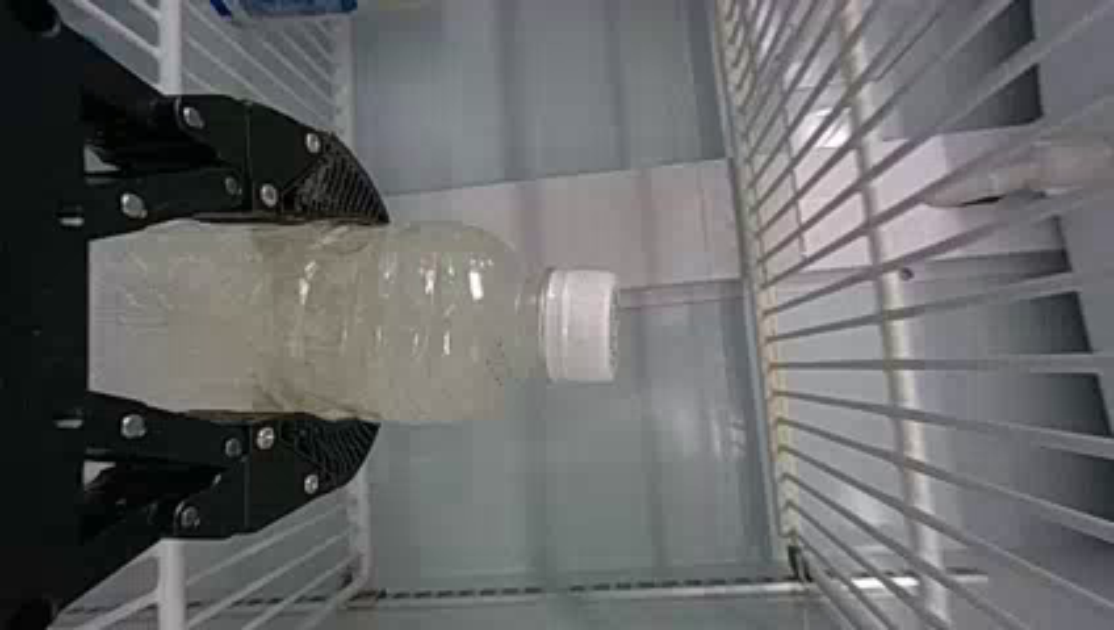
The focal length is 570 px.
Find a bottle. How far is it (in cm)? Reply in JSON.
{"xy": [453, 321], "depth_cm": 14.2}
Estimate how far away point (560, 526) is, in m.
0.382
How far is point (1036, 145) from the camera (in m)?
0.326
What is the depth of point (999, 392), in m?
0.362
